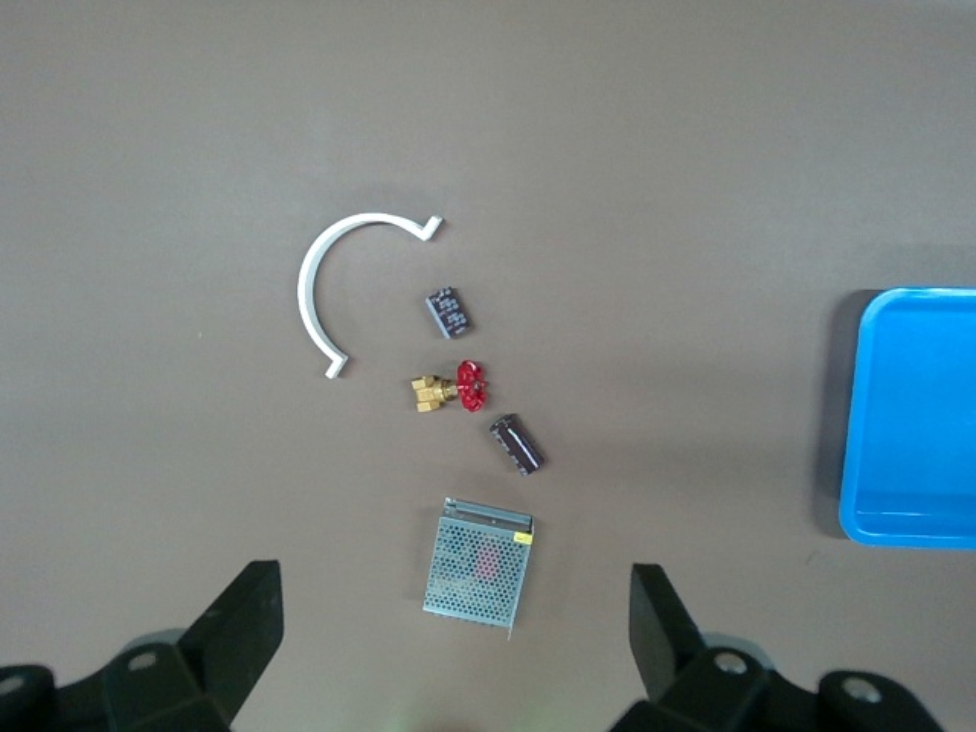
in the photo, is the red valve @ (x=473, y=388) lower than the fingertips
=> no
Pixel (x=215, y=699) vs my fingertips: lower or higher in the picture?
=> lower
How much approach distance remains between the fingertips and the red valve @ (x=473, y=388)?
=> roughly 0.424 m
